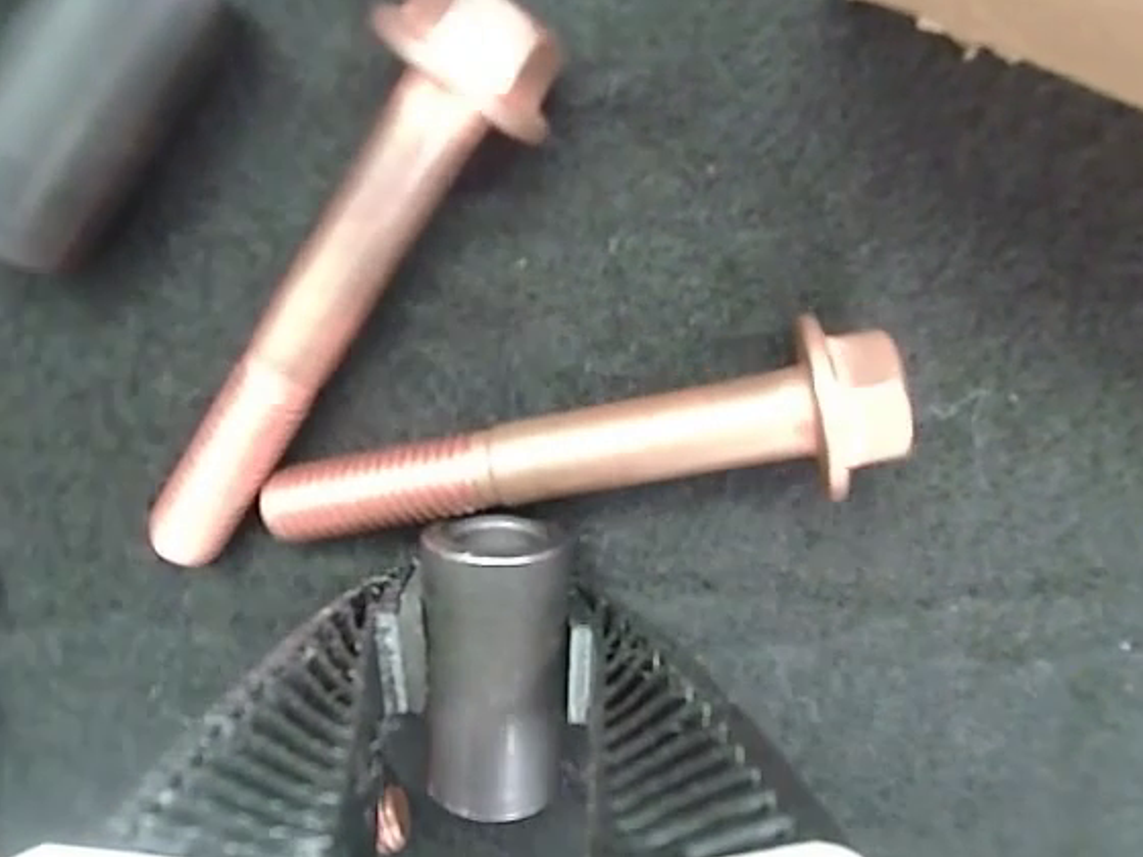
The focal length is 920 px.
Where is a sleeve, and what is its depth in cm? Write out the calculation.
Location: (488, 694)
Edge pixels: (494, 517), (494, 821)
Size in pixels = 821 − 517 = 304 px
Physical size ≈ 3.8 cm
Distance from the camera = focal length × physical size ÷ size in pixels = 920 × 3.8 ÷ 304 = 11.5 cm
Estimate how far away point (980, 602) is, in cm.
12.1
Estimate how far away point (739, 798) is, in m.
0.093
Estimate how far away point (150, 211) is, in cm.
11.2
